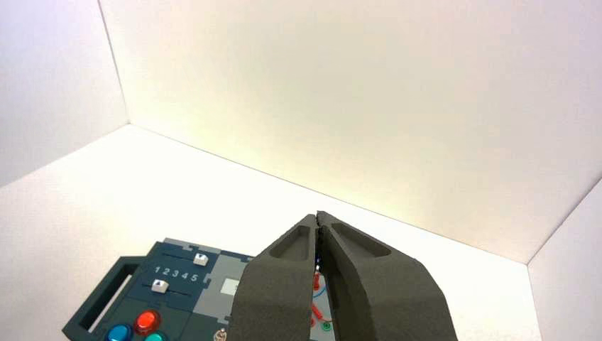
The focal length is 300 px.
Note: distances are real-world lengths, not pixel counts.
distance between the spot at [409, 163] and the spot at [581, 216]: 28.6 cm.
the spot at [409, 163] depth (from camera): 61.5 cm.
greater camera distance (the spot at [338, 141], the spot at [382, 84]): The spot at [338, 141].
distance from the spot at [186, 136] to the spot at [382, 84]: 57.2 cm.
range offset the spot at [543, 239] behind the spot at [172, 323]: 16.4 cm.
